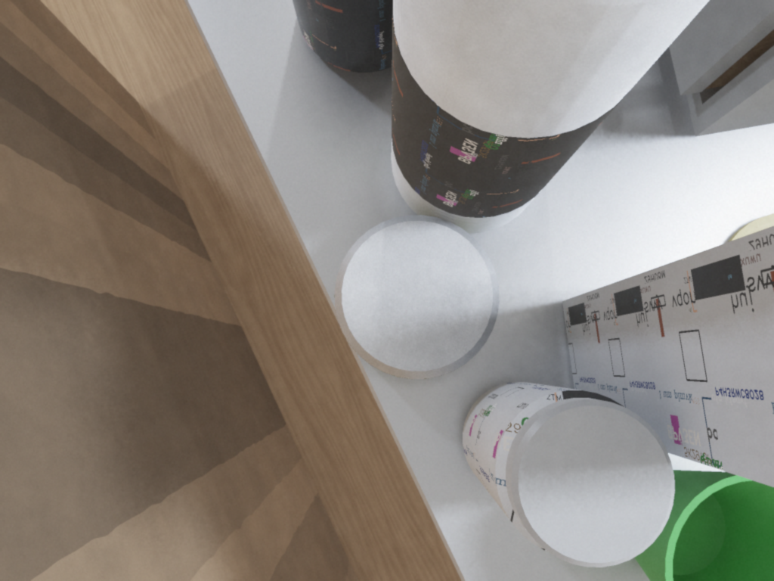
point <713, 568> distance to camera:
33.3 centimetres
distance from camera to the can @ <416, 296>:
32.2 centimetres
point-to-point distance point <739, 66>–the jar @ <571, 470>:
24.5 centimetres
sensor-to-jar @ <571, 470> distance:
21.7 centimetres
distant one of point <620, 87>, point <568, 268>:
point <568, 268>
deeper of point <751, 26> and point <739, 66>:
point <739, 66>
